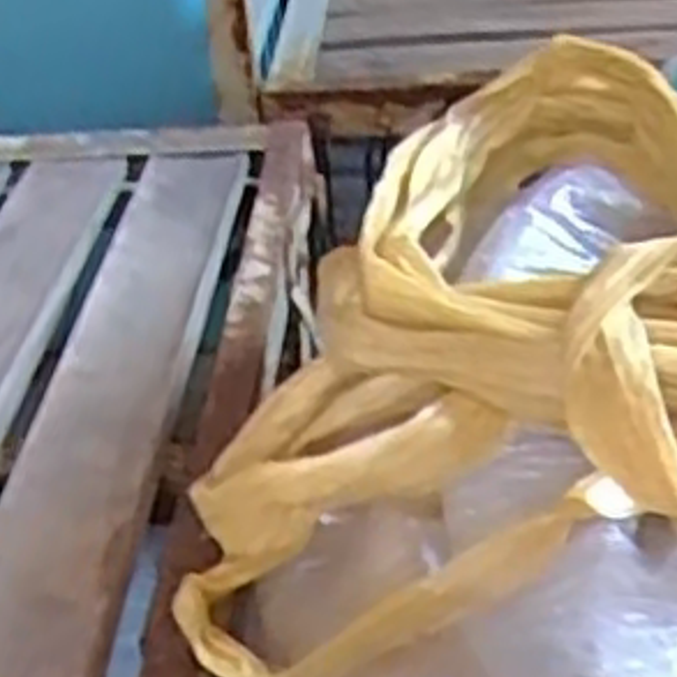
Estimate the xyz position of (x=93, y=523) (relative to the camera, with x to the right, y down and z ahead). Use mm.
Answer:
(-95, 72, 535)

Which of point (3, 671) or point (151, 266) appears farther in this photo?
point (151, 266)

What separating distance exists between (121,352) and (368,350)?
0.192 meters

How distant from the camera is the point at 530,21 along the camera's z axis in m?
1.083

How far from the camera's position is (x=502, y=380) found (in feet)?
1.448

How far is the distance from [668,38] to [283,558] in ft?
2.211

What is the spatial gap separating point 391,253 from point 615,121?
0.146 m

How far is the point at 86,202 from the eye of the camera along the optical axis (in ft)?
2.478

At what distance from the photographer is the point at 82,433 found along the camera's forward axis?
576 mm

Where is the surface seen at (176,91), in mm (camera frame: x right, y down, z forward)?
(-146, -223, 1229)

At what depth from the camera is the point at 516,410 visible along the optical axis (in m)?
0.444

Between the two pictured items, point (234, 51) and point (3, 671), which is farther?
point (234, 51)

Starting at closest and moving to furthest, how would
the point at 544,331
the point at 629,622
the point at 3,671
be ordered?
1. the point at 629,622
2. the point at 544,331
3. the point at 3,671

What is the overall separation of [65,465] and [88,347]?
81mm

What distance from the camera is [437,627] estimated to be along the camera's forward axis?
1.361 feet

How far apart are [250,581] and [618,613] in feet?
0.478

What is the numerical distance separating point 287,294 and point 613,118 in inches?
8.17

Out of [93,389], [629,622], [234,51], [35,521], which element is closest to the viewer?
[629,622]

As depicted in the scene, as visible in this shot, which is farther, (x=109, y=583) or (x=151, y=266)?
(x=151, y=266)

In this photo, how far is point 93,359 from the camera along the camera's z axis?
0.619 metres

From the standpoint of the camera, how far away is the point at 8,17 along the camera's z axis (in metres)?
1.194

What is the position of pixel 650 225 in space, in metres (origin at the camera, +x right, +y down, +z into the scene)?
(0.122, -0.044, 0.541)

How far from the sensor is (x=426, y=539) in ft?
1.457
